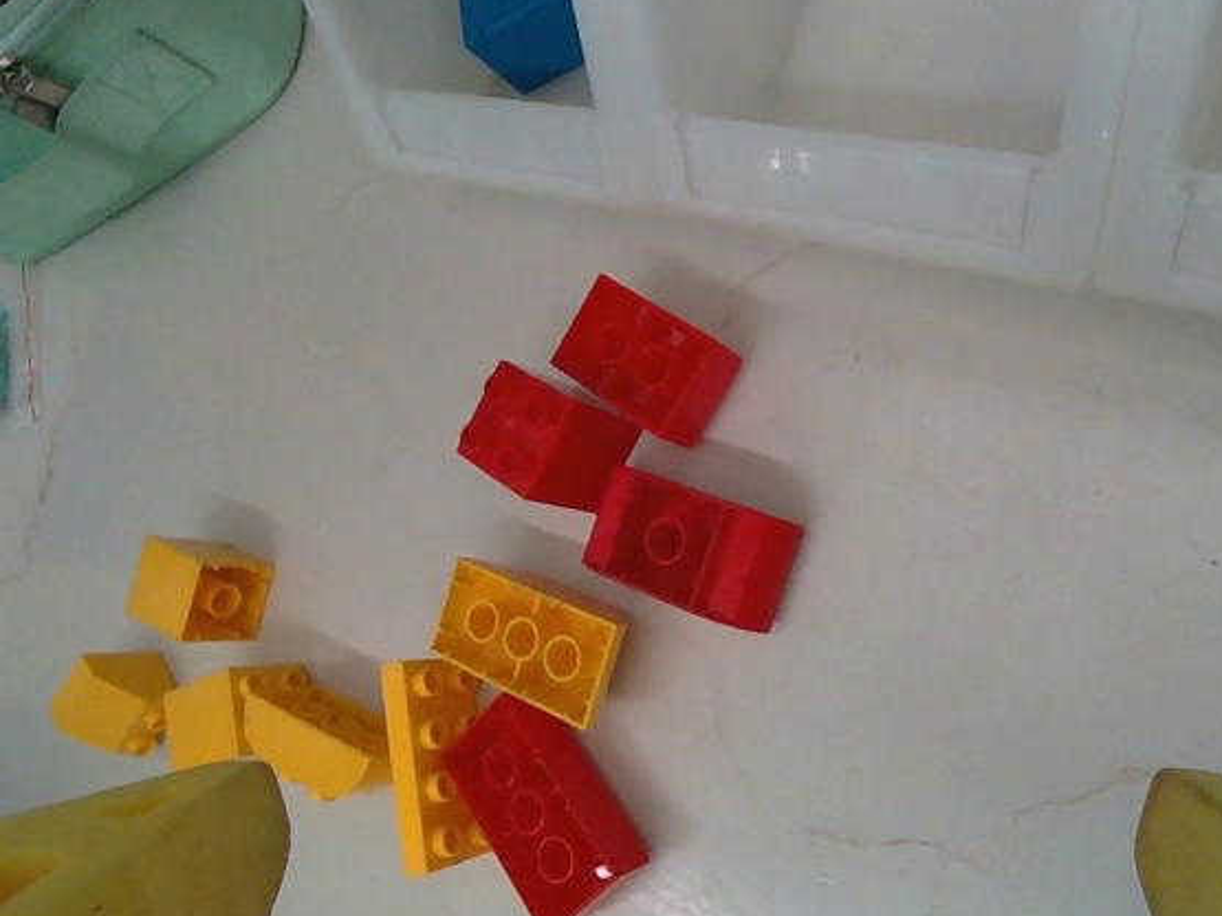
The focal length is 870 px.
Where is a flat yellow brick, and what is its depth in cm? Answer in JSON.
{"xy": [529, 644], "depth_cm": 25.9}
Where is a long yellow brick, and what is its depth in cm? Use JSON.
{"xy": [423, 765], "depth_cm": 26.2}
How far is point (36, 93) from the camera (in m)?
0.340
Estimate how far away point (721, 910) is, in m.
0.242
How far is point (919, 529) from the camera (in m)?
0.230
